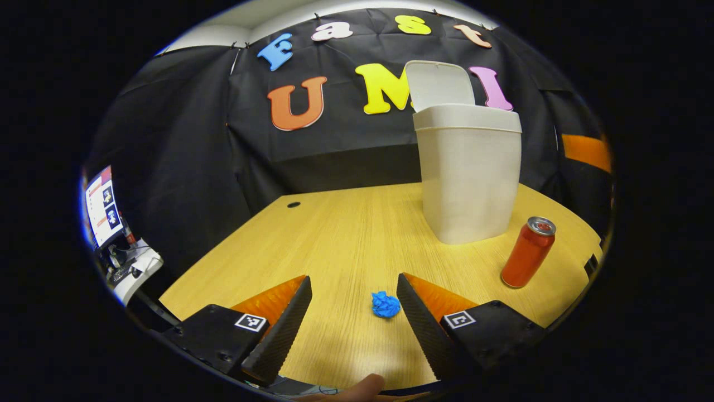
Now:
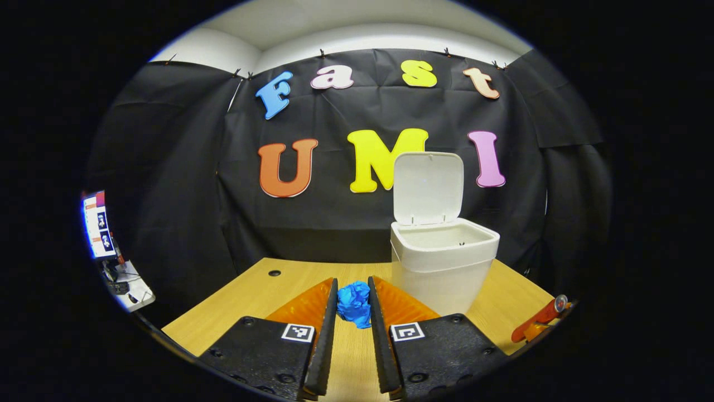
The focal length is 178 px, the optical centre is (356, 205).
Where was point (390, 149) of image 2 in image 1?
[398, 77]
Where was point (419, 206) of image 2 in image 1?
[434, 100]
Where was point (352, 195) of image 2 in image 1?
[366, 116]
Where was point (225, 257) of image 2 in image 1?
[241, 203]
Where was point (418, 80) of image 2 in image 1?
[414, 29]
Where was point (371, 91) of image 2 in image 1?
[371, 37]
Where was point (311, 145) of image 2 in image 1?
[320, 81]
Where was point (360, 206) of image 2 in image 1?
[376, 126]
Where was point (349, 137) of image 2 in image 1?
[357, 70]
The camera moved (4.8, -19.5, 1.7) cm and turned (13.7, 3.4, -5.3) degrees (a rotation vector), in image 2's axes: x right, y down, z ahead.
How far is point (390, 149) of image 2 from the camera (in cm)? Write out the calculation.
Same point in image 1: (398, 77)
Lens distortion: too large to triangulate
Depth by eye: about 73.1 cm
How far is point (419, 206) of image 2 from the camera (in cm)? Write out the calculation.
Same point in image 1: (434, 100)
Lens distortion: too large to triangulate
Depth by eye: about 43.1 cm
